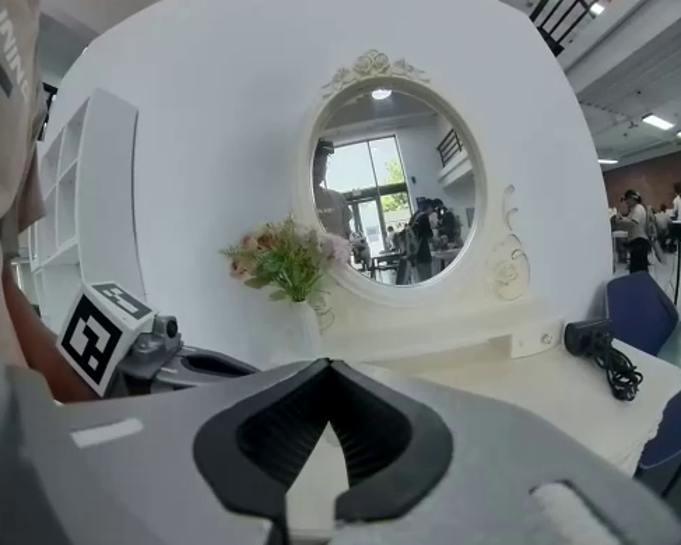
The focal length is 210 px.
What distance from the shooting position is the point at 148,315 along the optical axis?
0.154 m

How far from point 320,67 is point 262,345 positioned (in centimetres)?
86.3

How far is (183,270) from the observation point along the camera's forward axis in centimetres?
62.7

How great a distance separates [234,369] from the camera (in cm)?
18.7

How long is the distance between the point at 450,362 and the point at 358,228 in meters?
0.414

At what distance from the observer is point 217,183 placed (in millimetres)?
565

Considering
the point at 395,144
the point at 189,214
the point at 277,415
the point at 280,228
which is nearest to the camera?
the point at 277,415

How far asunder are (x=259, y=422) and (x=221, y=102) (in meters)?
0.854

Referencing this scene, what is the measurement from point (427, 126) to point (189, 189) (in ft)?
2.513

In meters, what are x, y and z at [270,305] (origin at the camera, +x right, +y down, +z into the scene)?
(-0.201, 0.096, 0.591)

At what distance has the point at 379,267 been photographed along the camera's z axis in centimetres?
55.5

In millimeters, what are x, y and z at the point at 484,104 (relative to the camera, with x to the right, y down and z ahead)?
(403, -455, 420)

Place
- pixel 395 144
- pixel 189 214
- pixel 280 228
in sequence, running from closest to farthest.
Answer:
1. pixel 280 228
2. pixel 395 144
3. pixel 189 214

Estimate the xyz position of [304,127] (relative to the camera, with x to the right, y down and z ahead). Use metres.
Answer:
(-0.092, -0.376, 0.475)

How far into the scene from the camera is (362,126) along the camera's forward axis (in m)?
0.505

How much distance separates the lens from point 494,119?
42.4cm

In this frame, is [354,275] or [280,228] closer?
[280,228]

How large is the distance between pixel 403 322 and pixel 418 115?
22.32 inches

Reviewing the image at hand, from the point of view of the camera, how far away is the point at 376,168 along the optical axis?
526mm

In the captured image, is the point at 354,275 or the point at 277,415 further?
the point at 354,275

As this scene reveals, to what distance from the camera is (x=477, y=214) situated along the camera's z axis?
0.495 m

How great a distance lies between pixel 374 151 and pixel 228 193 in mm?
441

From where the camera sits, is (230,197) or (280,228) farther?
(230,197)
